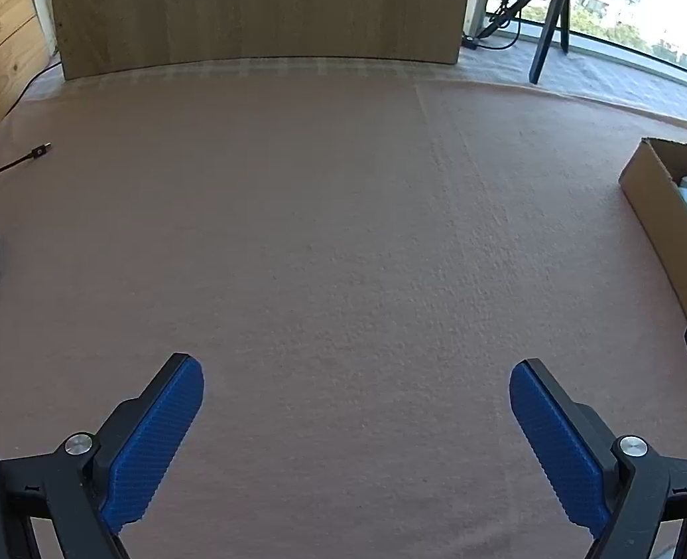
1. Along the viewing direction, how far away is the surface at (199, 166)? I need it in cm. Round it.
Approximately 34 centimeters.
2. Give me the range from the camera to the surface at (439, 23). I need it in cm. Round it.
I'd estimate 43 centimeters.
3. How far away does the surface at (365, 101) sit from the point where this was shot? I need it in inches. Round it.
16 inches.
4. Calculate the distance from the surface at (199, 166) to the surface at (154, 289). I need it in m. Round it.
Straight line: 0.13 meters.
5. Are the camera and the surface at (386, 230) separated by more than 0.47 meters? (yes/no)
No.
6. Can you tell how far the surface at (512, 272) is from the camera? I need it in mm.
The camera is 300 millimeters from the surface at (512, 272).
